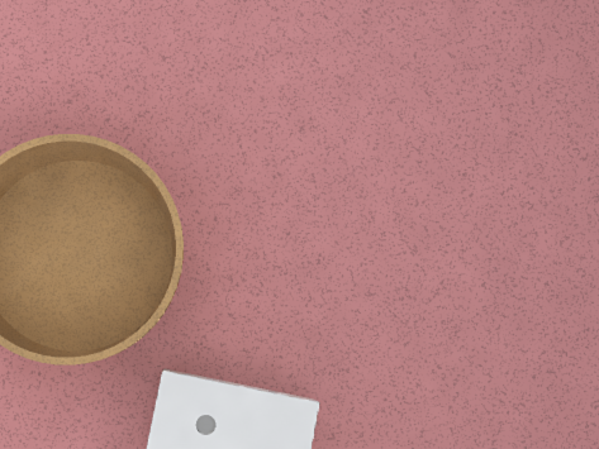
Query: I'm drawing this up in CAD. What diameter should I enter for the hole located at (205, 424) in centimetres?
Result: 1.2
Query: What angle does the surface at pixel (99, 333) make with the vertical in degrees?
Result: 90
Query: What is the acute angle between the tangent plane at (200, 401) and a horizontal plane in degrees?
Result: 0
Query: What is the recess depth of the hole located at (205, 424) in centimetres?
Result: 1.1
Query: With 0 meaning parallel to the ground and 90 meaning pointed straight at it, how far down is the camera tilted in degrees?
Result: 82
